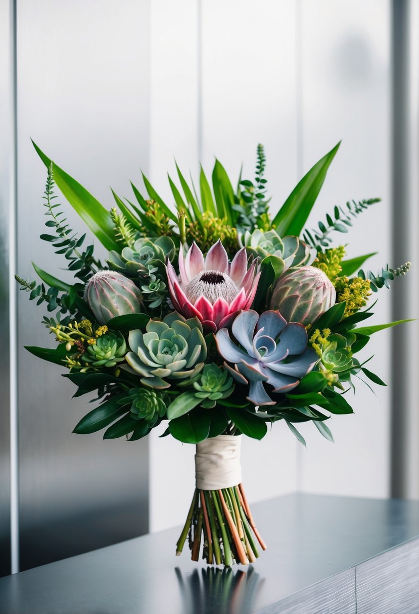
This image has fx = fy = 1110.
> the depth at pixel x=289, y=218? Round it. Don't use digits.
one hundred twenty-four centimetres
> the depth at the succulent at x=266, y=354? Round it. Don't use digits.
one hundred eight centimetres
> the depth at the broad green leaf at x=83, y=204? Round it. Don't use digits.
one hundred nineteen centimetres
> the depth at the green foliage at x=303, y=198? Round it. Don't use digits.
one hundred twenty-four centimetres
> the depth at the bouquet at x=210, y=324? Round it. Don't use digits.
one hundred nine centimetres
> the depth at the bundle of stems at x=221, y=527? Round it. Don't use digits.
one hundred sixteen centimetres
